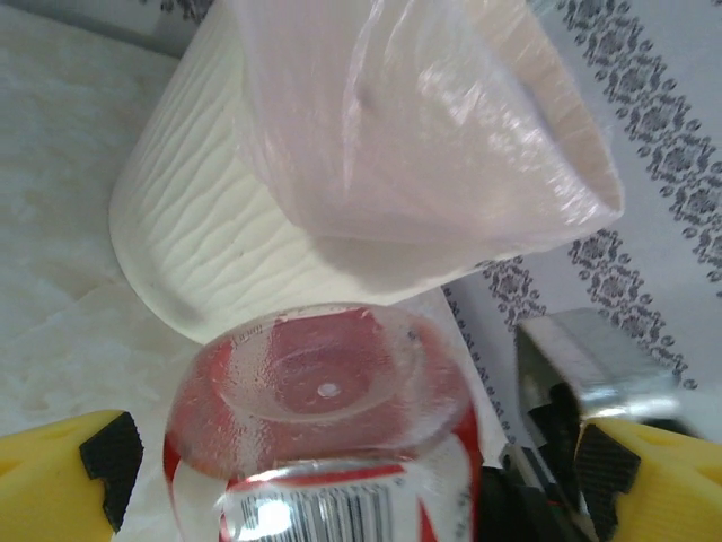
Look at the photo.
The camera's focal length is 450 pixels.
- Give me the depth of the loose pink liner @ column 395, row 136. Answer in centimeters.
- 16 centimeters
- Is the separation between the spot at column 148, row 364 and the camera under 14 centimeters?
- no
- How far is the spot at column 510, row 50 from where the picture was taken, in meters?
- 0.36 meters
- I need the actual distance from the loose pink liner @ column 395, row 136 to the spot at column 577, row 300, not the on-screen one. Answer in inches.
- 23 inches
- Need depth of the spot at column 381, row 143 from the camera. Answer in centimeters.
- 16 centimeters
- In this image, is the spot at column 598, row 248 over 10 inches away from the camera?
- yes
